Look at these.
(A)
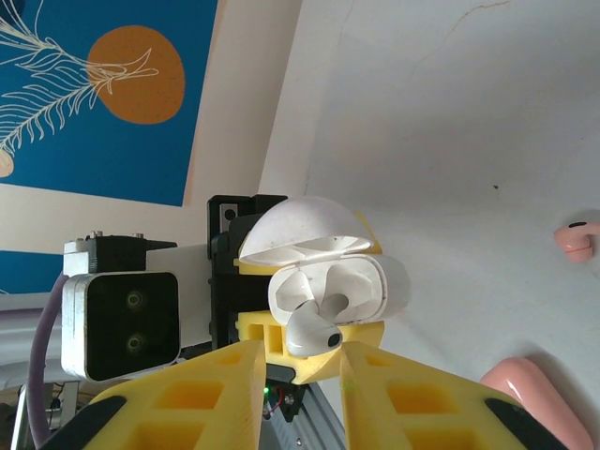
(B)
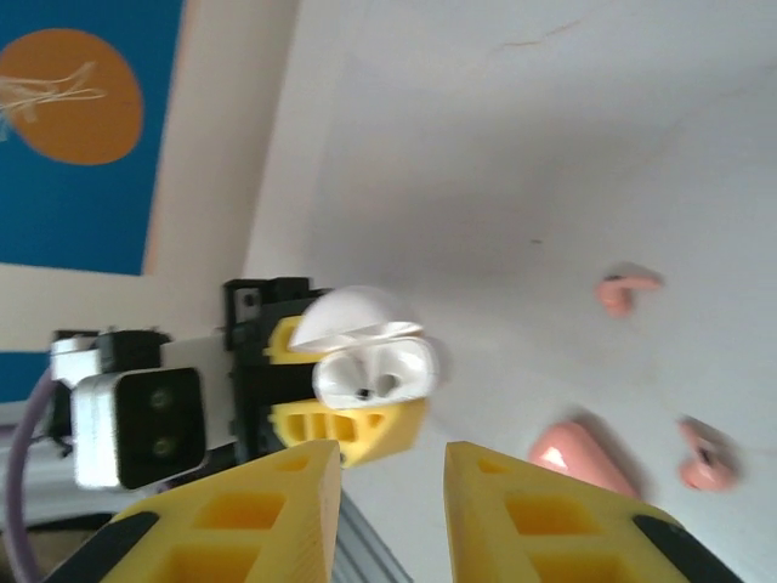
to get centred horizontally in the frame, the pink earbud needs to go left.
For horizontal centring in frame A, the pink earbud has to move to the left.
